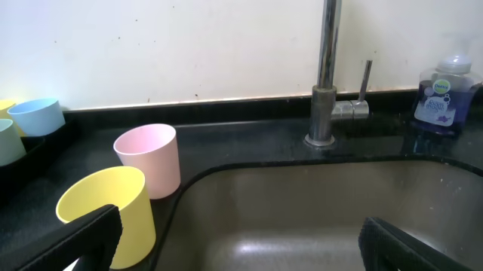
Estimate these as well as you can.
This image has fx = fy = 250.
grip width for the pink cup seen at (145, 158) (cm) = 6.6
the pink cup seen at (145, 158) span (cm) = 9.9
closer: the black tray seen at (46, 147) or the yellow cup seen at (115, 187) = yellow cup
